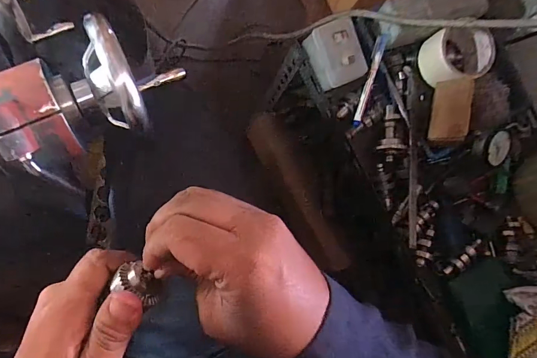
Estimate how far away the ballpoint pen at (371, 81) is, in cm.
54.0
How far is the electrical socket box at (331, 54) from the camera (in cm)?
52.9
